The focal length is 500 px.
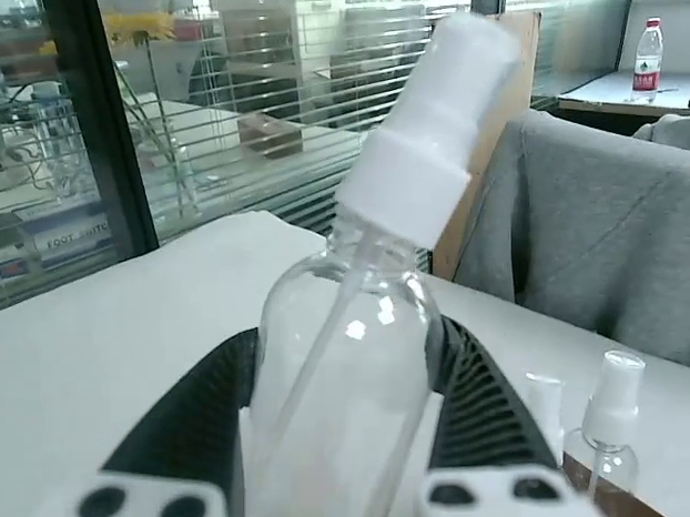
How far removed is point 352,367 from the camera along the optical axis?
11.0 centimetres

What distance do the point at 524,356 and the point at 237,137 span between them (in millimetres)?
572

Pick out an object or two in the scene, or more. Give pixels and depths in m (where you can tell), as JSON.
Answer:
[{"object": "printed sign", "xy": [72, 240], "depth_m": 0.698}, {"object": "grey padded seat", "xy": [610, 235], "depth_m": 0.509}, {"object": "clear bottle", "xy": [344, 357]}]

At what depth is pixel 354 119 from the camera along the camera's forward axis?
1.016 m

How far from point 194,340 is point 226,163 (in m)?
0.424

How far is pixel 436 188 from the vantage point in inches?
4.00

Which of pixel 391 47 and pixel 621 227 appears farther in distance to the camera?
pixel 391 47

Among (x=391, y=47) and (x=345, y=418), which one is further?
(x=391, y=47)

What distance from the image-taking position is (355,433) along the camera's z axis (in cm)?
11.4

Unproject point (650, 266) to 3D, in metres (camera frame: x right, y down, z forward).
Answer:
(0.301, 0.008, 0.489)

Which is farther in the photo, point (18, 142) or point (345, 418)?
point (18, 142)

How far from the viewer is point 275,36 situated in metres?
0.830

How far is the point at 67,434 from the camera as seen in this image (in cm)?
40.5

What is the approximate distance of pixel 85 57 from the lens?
631mm

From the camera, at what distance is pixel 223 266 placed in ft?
2.026

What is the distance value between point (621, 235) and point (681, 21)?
5.789ft

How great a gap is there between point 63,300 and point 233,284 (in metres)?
0.190

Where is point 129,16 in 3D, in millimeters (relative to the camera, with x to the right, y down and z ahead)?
(-282, -317, 660)
